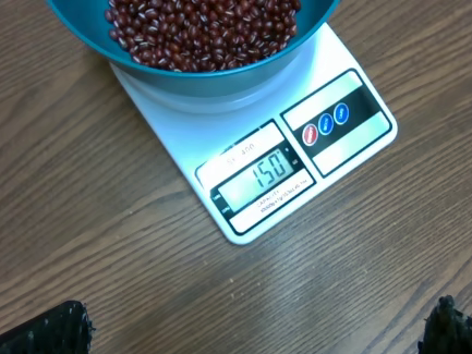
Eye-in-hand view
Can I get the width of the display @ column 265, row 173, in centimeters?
About 2.0cm.

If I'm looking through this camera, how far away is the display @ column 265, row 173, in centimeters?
It's about 24.8cm away.

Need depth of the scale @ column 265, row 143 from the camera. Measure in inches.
Close to 9.8in.

